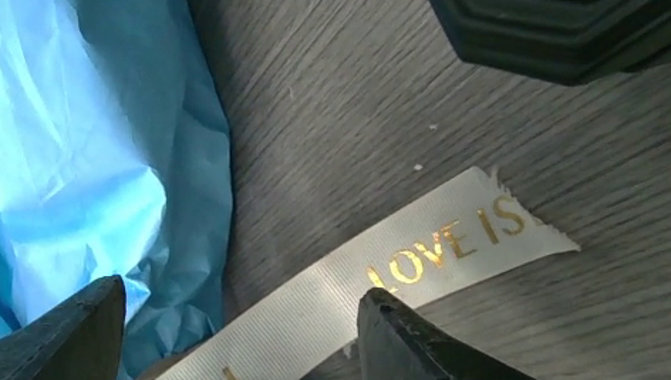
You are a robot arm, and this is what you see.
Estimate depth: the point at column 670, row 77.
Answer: 12.0 cm
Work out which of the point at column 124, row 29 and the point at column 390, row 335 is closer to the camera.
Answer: the point at column 390, row 335
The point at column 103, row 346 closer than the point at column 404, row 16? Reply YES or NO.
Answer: YES
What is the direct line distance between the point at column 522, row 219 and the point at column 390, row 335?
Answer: 4.7 cm
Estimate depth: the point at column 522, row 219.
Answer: 14.6 cm
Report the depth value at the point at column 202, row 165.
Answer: 21.3 cm
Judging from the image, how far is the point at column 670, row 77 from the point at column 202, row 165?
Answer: 14.1 cm
